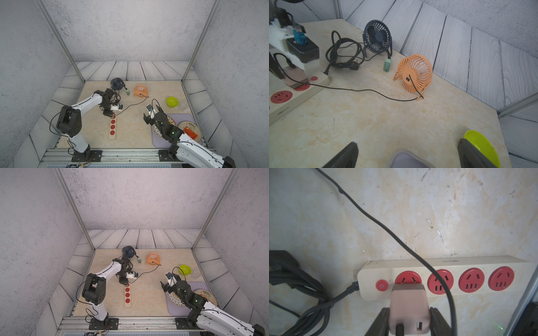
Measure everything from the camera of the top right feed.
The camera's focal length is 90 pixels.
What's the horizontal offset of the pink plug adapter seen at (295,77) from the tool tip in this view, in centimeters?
27.4 centimeters left, more or less.
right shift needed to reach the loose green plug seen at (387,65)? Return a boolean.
false
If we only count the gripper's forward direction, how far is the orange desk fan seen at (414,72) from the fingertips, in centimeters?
It's 26.0 centimeters.
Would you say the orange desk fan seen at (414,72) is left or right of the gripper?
For the orange desk fan seen at (414,72), it's right.
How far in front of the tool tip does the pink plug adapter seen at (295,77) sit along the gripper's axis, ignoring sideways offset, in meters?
The pink plug adapter seen at (295,77) is 0.160 meters ahead.
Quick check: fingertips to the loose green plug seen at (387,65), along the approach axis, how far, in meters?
0.352 meters ahead.
